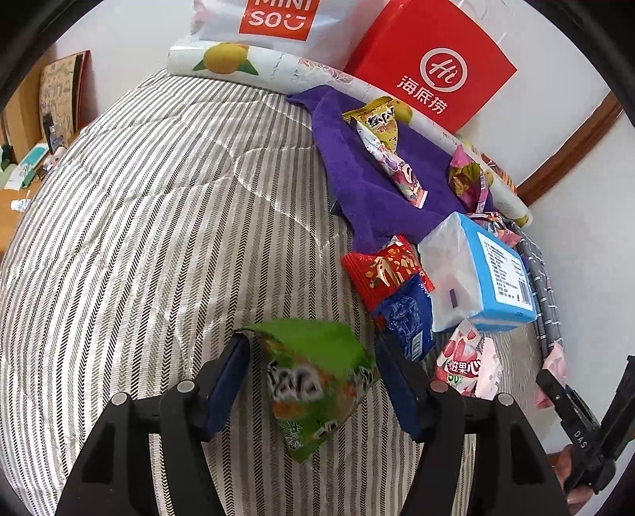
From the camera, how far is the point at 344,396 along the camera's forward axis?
0.097 m

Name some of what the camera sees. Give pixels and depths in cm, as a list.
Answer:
- purple towel (357,167): 16.3 cm
- red packet (387,270): 16.0 cm
- green snack packet (318,381): 9.4 cm
- dark blue packet (409,318): 14.1 cm

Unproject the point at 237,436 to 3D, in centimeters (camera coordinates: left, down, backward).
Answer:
(3.8, 8.0, -9.8)

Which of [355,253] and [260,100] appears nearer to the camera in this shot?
[355,253]

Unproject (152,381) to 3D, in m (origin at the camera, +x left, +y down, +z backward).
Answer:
(0.079, 0.052, -0.092)

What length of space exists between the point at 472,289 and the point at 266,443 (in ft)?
0.547

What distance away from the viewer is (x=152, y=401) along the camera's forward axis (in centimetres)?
6.4

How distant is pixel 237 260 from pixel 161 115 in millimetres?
185

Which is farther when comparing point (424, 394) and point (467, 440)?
point (467, 440)

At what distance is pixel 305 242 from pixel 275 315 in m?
0.058

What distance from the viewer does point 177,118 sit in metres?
0.174

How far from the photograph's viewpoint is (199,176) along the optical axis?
156 mm

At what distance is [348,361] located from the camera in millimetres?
104

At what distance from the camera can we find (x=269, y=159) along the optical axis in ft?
0.634

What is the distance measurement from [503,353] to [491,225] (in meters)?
0.162

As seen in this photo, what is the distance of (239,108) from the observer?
0.702 ft

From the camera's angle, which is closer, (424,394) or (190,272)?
(424,394)

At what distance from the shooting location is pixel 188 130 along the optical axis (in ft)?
0.566
